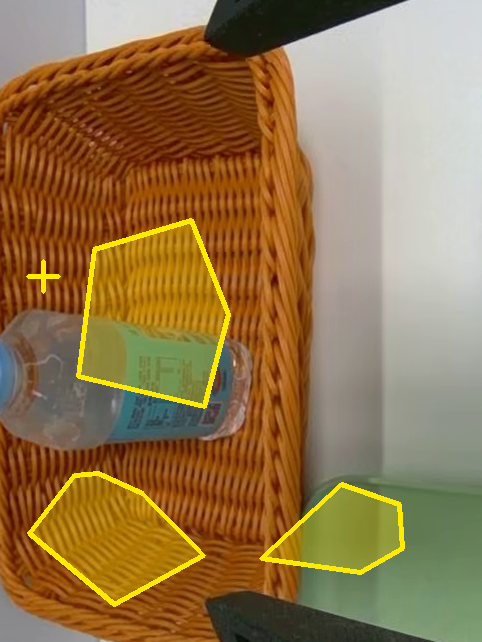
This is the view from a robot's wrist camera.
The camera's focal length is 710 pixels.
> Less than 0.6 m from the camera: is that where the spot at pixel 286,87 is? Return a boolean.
true
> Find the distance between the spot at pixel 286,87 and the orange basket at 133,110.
0.114 m
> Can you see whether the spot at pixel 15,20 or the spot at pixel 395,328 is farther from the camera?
the spot at pixel 15,20
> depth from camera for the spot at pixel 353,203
0.381 m
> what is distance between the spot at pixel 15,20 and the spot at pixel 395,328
0.293 m
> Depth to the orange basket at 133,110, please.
0.391 m
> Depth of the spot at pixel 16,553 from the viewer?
0.406 m
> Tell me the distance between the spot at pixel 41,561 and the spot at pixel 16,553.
0.016 m
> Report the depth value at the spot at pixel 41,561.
0.410 m
